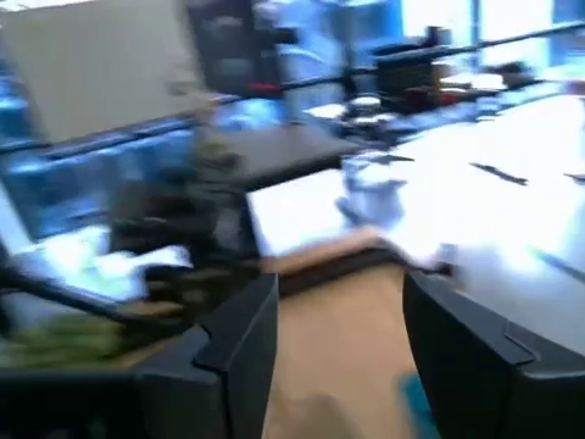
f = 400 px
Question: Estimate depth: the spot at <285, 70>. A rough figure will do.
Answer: 130 cm.

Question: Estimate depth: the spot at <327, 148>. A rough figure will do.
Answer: 127 cm.

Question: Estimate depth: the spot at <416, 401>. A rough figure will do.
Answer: 54 cm.

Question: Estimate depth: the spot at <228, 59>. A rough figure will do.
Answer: 134 cm.

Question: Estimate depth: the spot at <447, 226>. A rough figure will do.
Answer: 267 cm.

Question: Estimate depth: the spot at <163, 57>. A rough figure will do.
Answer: 317 cm.

